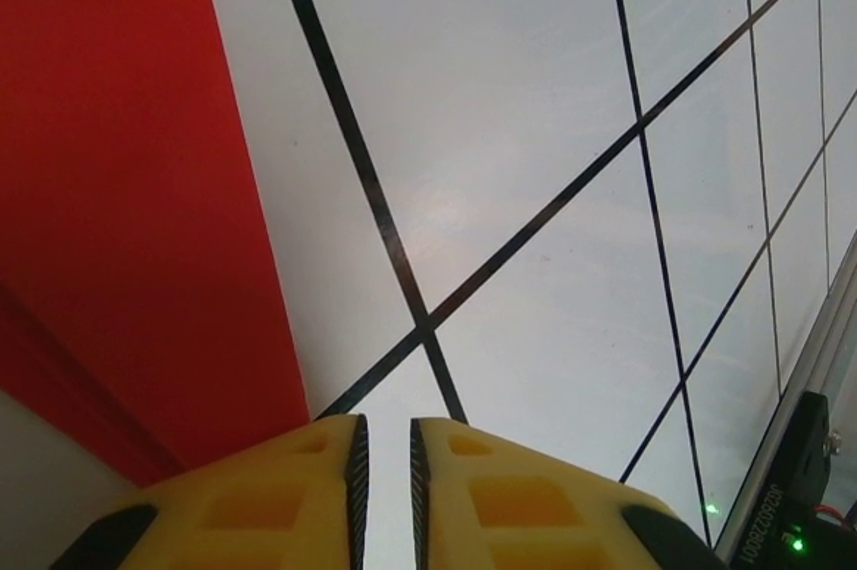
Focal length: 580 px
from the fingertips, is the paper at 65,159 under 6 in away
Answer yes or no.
Yes
